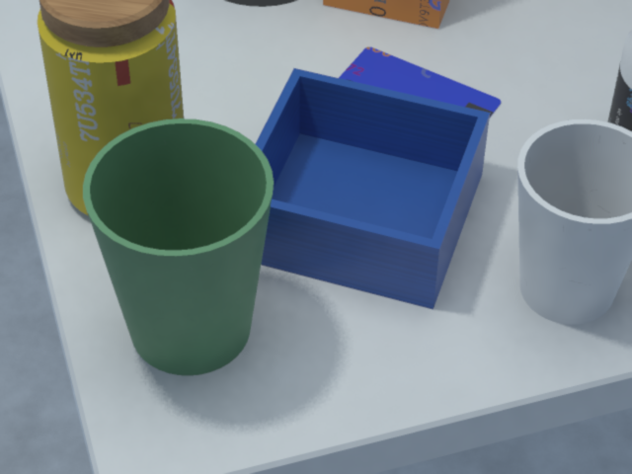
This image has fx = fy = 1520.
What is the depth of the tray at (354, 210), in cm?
79.8
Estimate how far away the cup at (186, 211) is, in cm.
72.0
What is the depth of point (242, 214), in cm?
69.6
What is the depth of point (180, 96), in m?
0.736
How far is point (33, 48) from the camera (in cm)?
85.9
